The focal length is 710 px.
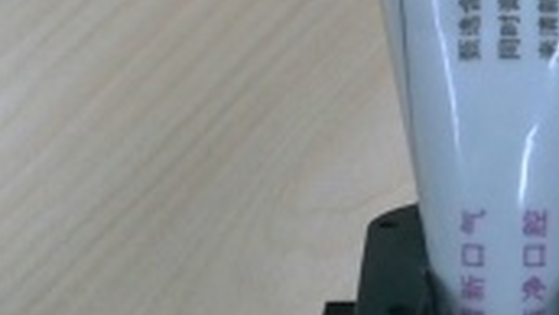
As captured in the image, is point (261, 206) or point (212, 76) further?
point (212, 76)

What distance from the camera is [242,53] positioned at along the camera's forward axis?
0.245m

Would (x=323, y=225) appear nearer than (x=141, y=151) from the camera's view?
Yes

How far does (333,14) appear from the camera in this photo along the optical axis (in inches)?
9.65

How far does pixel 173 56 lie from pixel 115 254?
0.070 m

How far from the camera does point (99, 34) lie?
10.24 inches

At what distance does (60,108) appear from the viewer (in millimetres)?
248

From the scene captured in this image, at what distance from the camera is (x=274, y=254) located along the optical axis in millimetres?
208

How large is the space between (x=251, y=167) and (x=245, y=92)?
2.7 cm

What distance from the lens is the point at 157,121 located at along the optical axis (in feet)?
0.781

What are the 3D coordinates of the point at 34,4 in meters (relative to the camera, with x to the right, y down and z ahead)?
(-0.082, -0.052, 0.272)

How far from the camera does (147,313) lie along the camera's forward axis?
0.208m

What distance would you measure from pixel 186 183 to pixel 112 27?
0.225 feet

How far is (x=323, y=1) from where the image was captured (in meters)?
0.248

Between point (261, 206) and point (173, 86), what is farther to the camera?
point (173, 86)

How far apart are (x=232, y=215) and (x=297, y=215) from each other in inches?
0.77

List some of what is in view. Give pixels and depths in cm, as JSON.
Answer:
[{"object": "tube", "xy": [518, 69], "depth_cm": 6.6}]

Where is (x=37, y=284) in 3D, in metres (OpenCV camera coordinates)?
(-0.068, 0.037, 0.219)
